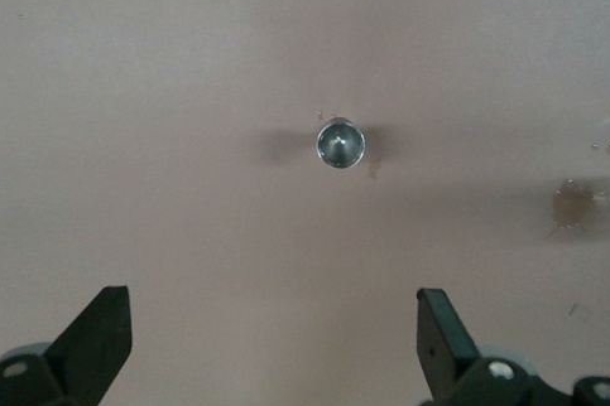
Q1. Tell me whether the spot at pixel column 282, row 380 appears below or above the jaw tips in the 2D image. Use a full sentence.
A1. The spot at pixel column 282, row 380 appears below the jaw tips in the 2D image.

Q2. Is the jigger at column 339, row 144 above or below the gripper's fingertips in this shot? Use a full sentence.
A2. The jigger at column 339, row 144 appears above the gripper's fingertips in the shot.

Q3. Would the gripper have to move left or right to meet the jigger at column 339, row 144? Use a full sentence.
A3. To center on the jigger at column 339, row 144, the arm must translate right.

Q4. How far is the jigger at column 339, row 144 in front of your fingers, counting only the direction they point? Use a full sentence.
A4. The gripper's remaining advance to be level with the jigger at column 339, row 144 is 402 mm.

